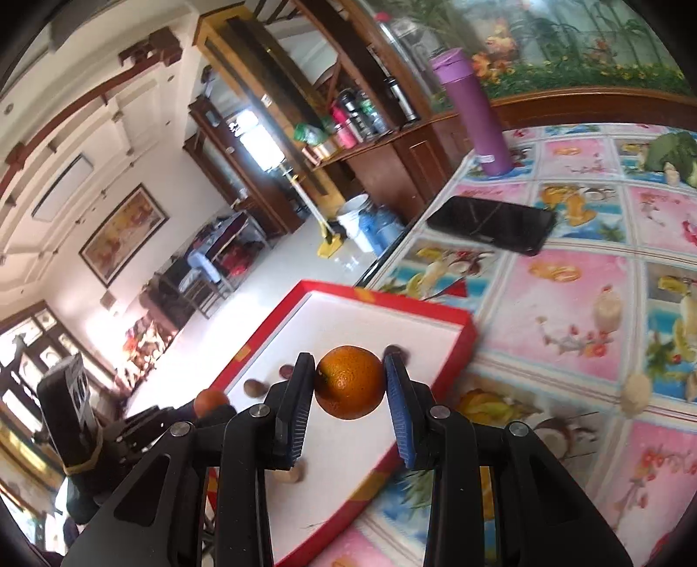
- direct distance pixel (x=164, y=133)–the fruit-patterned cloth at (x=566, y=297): 542 cm
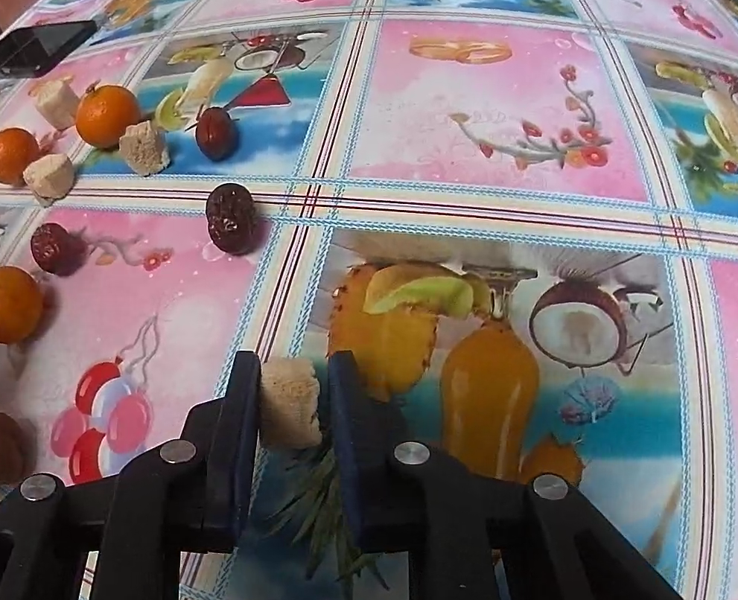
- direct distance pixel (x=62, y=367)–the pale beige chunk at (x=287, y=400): 9 cm
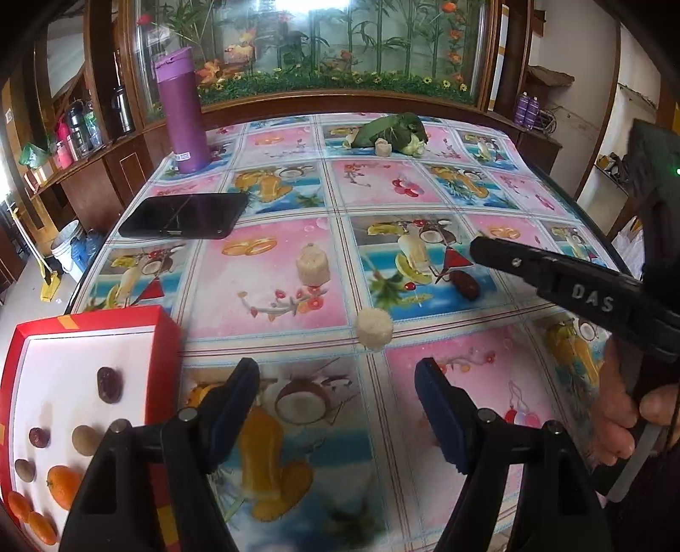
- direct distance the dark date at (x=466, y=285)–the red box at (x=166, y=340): 23 cm
